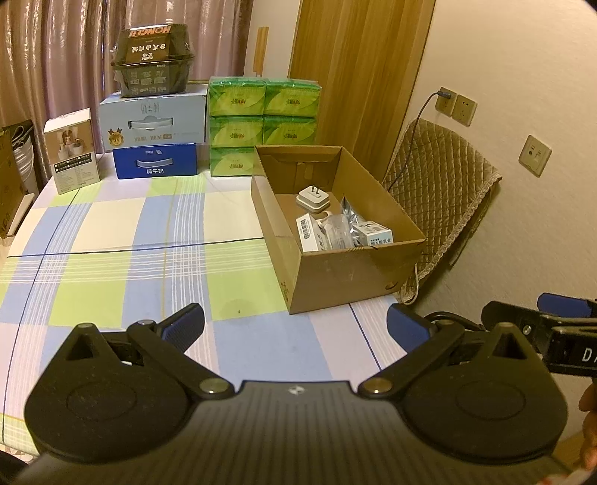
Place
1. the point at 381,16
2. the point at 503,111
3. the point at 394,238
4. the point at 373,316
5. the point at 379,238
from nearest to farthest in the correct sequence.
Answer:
1. the point at 379,238
2. the point at 373,316
3. the point at 394,238
4. the point at 503,111
5. the point at 381,16

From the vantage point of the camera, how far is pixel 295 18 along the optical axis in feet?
2.11

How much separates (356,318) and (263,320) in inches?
5.82

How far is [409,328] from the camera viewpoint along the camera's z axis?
112 mm

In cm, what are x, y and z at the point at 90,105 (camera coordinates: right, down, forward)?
(-118.7, -76.4, 113.4)

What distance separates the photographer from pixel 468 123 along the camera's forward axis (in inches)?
28.05

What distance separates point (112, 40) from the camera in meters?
0.94

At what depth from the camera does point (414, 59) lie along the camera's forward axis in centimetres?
81.2

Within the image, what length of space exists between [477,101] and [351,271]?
73.2cm

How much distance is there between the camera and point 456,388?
5.2cm

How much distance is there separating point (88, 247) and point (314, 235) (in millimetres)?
442

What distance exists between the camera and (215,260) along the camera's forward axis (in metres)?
0.48

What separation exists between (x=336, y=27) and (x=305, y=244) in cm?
71.0

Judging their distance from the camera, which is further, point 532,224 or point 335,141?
point 335,141

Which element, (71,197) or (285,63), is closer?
(71,197)

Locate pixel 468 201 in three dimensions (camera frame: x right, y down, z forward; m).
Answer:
(0.502, -0.107, 0.696)

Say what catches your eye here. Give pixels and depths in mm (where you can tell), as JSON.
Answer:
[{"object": "barcode", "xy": [307, 234], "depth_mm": 436}, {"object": "small white box", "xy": [72, 149], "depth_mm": 490}, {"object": "cardboard box", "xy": [347, 268], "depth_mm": 378}, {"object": "white plug adapter", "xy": [312, 199], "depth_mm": 618}, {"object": "clear plastic bag", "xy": [338, 231]}, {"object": "pale blue carton", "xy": [153, 115], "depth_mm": 542}]

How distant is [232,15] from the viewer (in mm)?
1104
